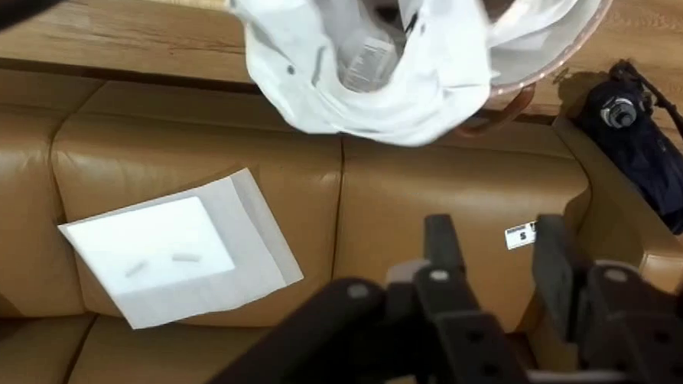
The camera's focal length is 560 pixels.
What distance separates the spot at pixel (29,329) from the camera? Answer: Approx. 1.25 m.
Find the depth of the small card at (521,235). Answer: Approx. 1.23 m.
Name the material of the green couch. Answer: It looks like leather, but the couch is tan, not green.
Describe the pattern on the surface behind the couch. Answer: Wood grain
Find out if the spot at pixel (338,215) is farther than 0.7 m from the camera
(yes/no) Answer: Yes.
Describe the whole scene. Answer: A leather couch is seen from above, with a flat white item in a translucent sleeve and a little black-and-white label lying on it. A crumpled white plastic bag and a round container sit on a wooden surface along the top, with a dark folded item at the right. Black gripper fingers reach in from the bottom.
